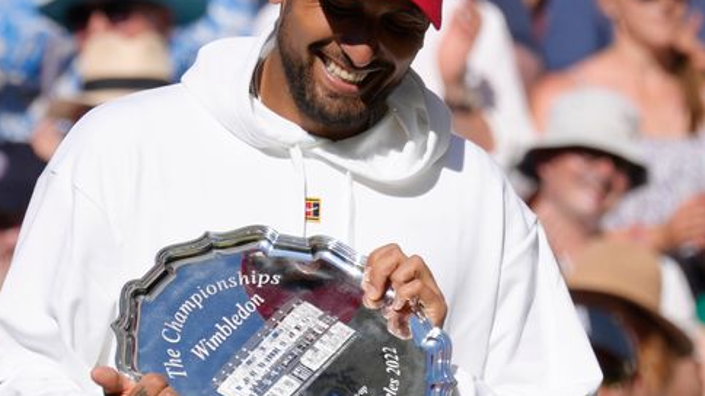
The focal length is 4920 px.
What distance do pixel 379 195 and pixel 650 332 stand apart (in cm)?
713

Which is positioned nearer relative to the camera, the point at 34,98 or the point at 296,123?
the point at 296,123

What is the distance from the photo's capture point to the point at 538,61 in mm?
17909

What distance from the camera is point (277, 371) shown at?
723 cm

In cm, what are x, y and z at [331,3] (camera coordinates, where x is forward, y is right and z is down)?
(753, -3, -30)

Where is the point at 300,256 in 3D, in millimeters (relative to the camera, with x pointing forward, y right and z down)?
(7394, -78, 89)

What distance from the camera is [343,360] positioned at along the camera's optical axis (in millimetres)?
7286

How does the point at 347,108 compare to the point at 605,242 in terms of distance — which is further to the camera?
the point at 605,242

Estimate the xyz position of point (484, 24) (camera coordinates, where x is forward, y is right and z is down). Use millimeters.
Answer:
(17189, 461, -608)

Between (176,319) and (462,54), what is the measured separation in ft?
30.3

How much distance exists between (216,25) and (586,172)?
1.69m

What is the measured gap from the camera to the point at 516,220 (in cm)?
812

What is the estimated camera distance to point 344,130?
7832mm

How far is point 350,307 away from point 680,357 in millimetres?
7625

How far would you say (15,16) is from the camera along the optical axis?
16.7m

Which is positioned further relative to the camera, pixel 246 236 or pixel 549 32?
pixel 549 32

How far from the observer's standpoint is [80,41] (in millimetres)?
16417

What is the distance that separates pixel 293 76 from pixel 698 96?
381 inches

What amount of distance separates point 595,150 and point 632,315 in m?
1.36

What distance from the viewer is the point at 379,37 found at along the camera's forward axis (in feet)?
24.8

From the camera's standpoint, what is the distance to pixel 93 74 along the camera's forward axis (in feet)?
52.1
